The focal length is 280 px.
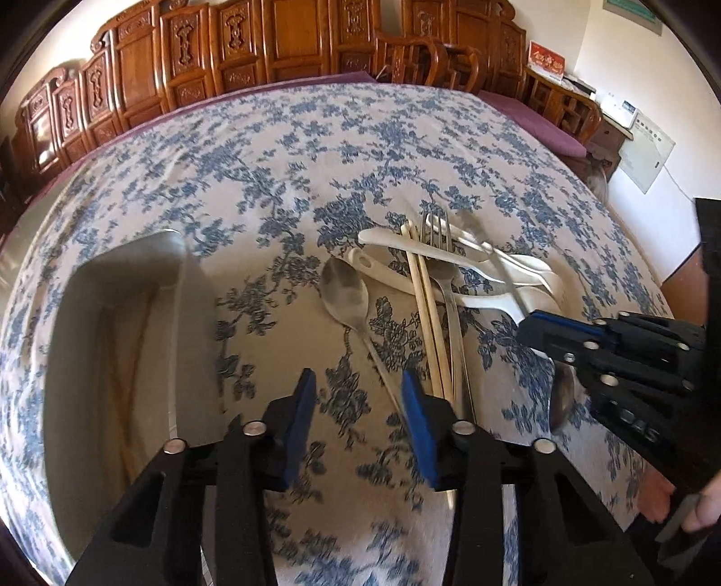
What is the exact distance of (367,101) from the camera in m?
0.388

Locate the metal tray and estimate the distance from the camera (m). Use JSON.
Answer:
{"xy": [194, 315], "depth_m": 0.131}

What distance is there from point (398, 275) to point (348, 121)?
28.6 cm

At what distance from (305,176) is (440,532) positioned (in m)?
0.308

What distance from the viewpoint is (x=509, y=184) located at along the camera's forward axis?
0.275 m

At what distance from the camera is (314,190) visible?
0.239m

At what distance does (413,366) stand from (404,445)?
47 millimetres

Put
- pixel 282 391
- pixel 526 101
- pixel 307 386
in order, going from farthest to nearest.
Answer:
pixel 526 101, pixel 282 391, pixel 307 386

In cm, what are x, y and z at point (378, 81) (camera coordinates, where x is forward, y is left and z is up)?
(81.1, -7.2, 87.3)

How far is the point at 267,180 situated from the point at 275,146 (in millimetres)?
81

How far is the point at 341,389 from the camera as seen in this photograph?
0.496 ft

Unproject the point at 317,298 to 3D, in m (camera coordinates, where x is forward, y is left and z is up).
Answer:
(0.180, 0.028, 0.006)

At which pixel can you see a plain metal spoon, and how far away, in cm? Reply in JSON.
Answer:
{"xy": [344, 293], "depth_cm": 18.3}

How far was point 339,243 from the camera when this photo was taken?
20.4 cm

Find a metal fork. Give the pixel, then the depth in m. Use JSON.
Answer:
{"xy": [444, 270], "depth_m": 0.198}

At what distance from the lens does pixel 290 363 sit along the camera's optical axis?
0.157 m

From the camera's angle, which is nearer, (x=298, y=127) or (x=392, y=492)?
(x=392, y=492)

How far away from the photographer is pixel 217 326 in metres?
0.166

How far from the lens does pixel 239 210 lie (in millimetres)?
223
